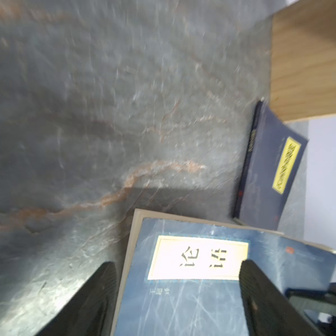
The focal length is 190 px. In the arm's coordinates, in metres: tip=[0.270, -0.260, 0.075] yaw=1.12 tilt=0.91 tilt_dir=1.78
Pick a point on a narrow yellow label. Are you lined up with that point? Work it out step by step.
Narrow yellow label: at (287, 165)
Where the gripper would land if lowered vertically: (112, 244)
Error right in the picture ≈ 0.316 m
Error up in the picture ≈ 0.059 m
Picture right, in the arm's axes = (cos(yaw), sin(yaw)) = (cos(1.12), sin(1.12)) = (0.436, 0.900)
Picture up, in the arm's axes = (-sin(yaw), cos(yaw)) = (-0.900, 0.436)
Move = error right * picture right + error up * picture up = 0.316 * (0.436, 0.900) + 0.059 * (-0.900, 0.436) = (0.085, 0.310) m
Goal = tip + move = (0.270, -0.260) + (0.085, 0.310) = (0.355, 0.050) m
Length of the move = sqrt(0.085^2 + 0.310^2) = 0.321 m
Lined up (within 0.02 m)? 0.321 >= 0.02, so no
